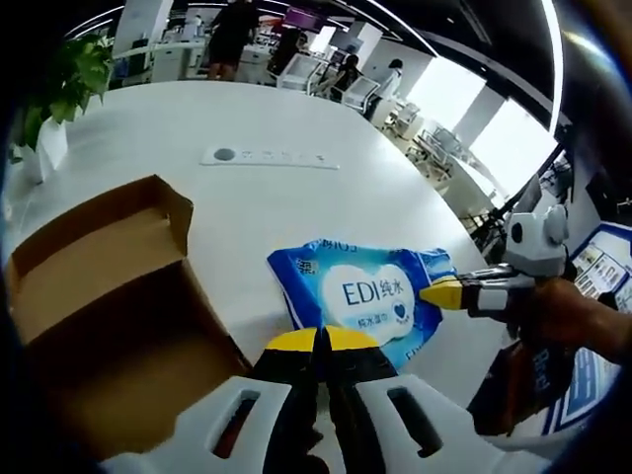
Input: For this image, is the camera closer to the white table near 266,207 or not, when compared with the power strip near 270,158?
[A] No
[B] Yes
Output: [B]
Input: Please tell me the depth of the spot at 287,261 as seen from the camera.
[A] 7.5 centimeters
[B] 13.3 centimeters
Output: [B]
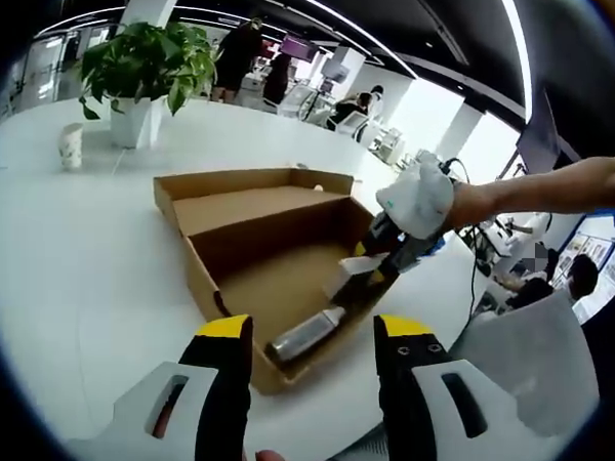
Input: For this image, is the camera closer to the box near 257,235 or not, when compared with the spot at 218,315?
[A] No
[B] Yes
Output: [A]
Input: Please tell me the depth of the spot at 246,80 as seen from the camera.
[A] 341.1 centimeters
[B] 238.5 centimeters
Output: [B]
